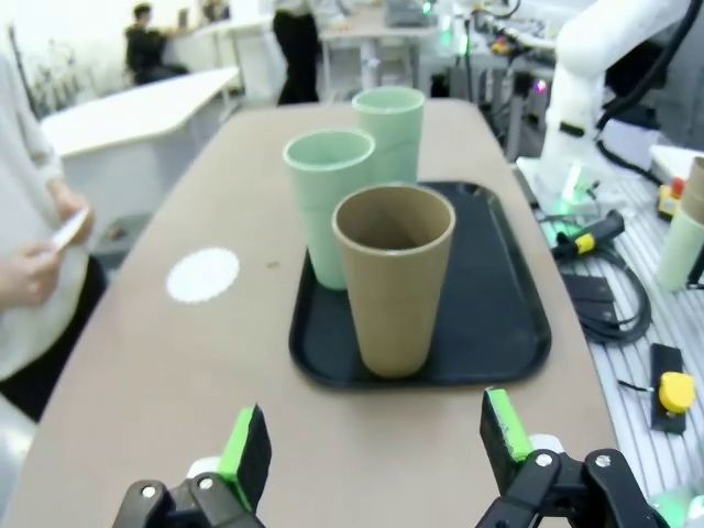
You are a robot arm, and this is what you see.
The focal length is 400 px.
width (the tall brown matte tumbler at pixel (392, 230)): 74 mm
Euclidean the tall brown matte tumbler at pixel (392, 230)–the tray at pixel (492, 336): 161 mm
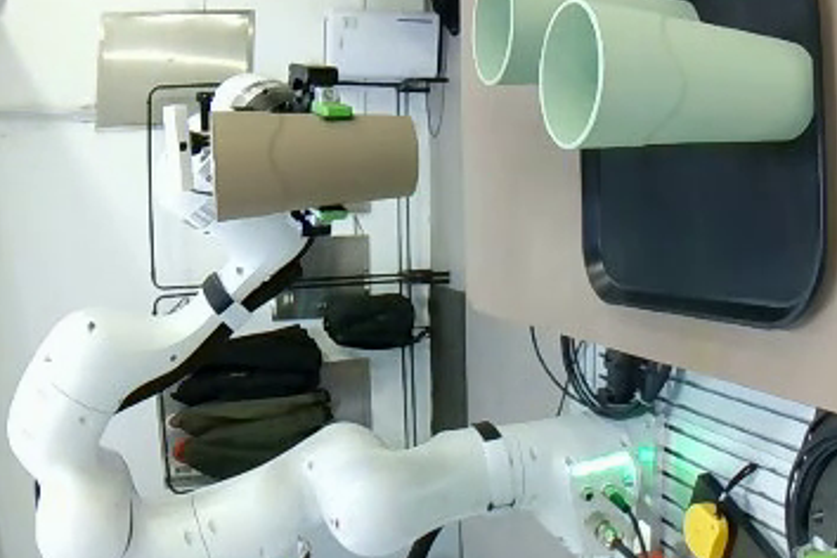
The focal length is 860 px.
width (the pale green cup at pixel (632, 76)): 74 mm
Euclidean the pale green cup at pixel (632, 76)–the black tray at pixel (696, 230): 231 mm
